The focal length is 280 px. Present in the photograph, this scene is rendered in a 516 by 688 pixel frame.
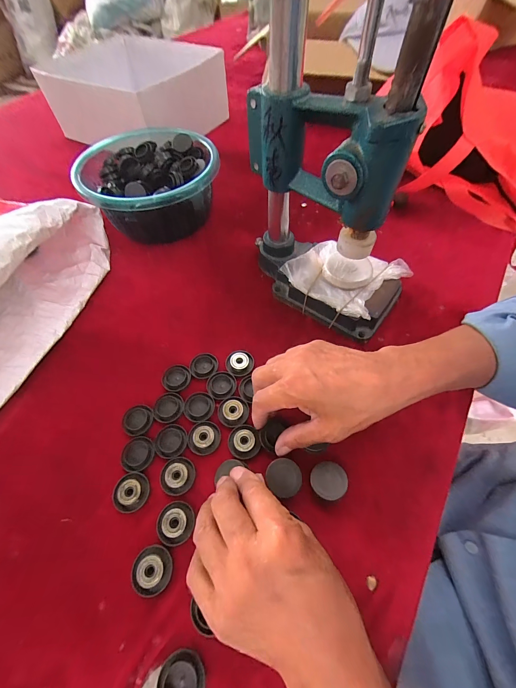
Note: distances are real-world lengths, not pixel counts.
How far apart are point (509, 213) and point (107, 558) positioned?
27.40 inches

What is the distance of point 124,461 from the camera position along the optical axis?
0.902ft

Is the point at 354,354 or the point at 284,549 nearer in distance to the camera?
the point at 284,549

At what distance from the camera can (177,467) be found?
26.8cm

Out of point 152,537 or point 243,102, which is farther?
point 243,102

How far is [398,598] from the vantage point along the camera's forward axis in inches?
8.68

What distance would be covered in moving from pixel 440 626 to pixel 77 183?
2.177 ft

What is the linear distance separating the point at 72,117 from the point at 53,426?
2.208 ft

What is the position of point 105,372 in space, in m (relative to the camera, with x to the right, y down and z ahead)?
(-0.182, 0.033, 0.332)

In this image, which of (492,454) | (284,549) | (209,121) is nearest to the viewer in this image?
(284,549)

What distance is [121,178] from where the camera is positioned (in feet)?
1.49

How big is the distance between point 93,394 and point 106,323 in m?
0.09

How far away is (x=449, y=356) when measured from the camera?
23.6 cm

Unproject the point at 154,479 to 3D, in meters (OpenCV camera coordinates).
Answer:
(-0.101, 0.132, 0.271)

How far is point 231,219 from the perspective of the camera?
1.578 feet

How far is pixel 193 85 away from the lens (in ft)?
1.93

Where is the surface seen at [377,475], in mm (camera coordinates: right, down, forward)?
(115, 127, 271)

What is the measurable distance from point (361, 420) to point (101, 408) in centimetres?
27.6

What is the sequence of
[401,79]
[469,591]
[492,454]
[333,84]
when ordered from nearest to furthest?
[401,79], [469,591], [492,454], [333,84]

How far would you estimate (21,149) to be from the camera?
0.57 meters

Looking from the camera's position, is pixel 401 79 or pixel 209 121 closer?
pixel 401 79

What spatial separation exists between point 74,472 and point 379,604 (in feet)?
0.97

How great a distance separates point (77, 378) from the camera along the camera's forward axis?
329 millimetres
